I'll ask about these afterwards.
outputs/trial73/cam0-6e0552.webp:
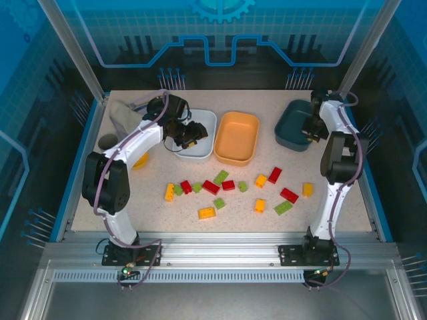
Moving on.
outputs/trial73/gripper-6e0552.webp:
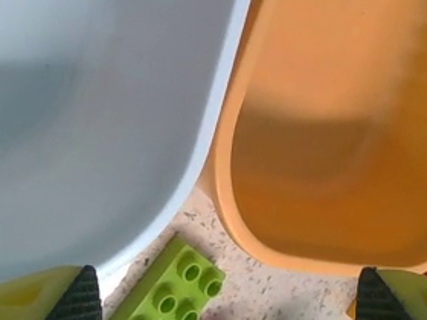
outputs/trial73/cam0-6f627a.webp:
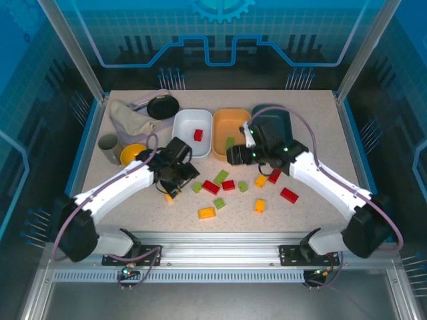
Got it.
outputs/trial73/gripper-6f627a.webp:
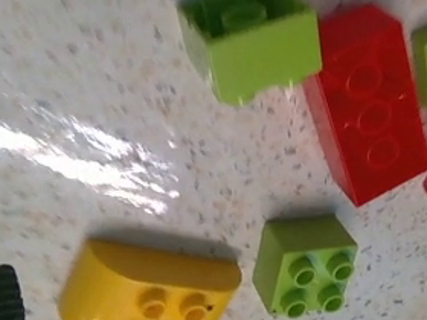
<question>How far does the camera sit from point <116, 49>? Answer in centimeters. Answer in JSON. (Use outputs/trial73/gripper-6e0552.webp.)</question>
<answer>{"value_cm": 19.4}</answer>
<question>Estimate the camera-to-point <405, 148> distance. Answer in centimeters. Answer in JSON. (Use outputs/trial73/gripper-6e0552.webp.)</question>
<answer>{"value_cm": 29.0}</answer>
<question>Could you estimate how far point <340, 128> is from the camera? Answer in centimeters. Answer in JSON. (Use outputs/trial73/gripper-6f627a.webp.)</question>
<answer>{"value_cm": 19.2}</answer>
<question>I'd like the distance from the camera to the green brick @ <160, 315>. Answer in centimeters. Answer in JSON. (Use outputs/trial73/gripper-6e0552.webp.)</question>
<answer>{"value_cm": 25.7}</answer>
